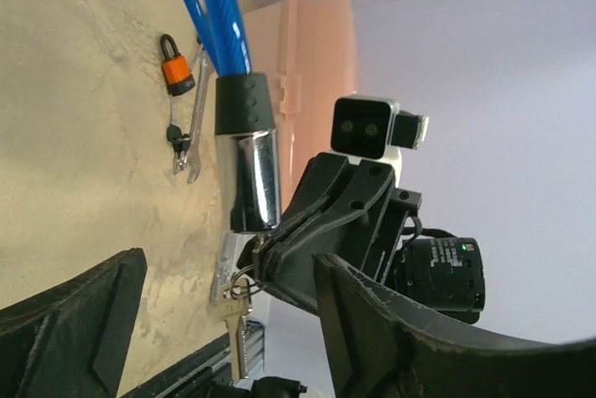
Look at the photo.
Suppose a depth-based mist overlay is applied to the picture. Which of the key @ (235, 308) or the orange padlock would be hidden less by the mist?

the key

If the camera swivels sideways, in which direction, right or left, does the orange padlock get centred before it is lost?

left

For which would a laser rangefinder at the camera measure a longer light flight time: the orange padlock or the key @ (235, 308)?

the orange padlock

